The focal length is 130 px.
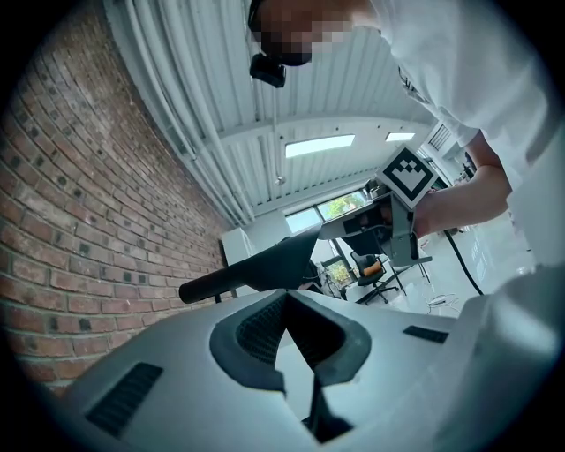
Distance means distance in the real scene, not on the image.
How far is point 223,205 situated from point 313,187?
231.1 centimetres

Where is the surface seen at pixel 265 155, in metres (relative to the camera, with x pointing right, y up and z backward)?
(-0.280, 1.136, -2.023)

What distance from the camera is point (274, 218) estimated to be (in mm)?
3170

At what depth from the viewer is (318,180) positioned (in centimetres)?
328.8

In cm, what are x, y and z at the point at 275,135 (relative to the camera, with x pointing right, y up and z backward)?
(-8.8, 120.4, -158.7)

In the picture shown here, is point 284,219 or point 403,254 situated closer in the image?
point 403,254

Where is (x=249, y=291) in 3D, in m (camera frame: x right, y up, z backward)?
(-0.358, -0.723, -1.332)

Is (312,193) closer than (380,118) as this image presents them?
No

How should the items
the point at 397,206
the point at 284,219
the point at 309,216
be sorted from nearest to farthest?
1. the point at 397,206
2. the point at 284,219
3. the point at 309,216

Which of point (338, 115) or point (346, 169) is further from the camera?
point (346, 169)

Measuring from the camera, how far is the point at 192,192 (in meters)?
1.253

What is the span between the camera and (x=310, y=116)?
4.912ft

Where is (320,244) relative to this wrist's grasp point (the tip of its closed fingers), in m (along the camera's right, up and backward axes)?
(0.960, -0.447, -3.150)

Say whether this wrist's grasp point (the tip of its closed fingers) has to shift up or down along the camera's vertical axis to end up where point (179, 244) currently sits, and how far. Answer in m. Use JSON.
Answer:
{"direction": "down", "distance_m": 0.085}

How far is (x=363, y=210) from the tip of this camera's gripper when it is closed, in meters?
0.139

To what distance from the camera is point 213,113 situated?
3.793 feet

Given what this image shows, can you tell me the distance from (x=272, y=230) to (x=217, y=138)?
2209 mm

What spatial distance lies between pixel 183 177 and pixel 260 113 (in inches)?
47.39

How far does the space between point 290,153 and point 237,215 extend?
164.1 cm

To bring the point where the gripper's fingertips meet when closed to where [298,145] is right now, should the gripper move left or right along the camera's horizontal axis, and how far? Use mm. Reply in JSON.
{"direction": "right", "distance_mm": 210}

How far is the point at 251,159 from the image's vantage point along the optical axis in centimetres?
198.6

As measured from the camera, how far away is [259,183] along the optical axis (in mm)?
2568

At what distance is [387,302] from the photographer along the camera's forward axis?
5.604 ft

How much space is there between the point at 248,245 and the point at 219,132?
4.940 feet

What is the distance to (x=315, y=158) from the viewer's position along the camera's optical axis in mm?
2513

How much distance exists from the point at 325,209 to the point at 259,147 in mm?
2411

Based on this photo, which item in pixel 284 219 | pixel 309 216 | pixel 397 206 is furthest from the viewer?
pixel 309 216
